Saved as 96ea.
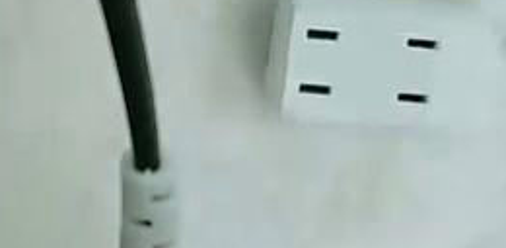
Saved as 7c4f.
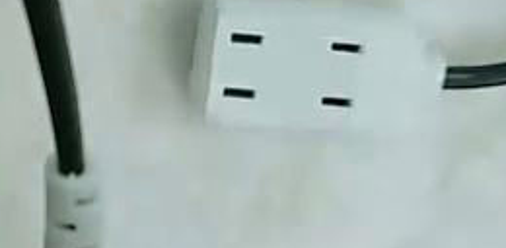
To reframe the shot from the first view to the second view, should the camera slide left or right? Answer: right
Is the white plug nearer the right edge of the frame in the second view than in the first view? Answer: no
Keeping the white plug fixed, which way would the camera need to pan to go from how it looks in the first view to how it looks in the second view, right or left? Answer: right
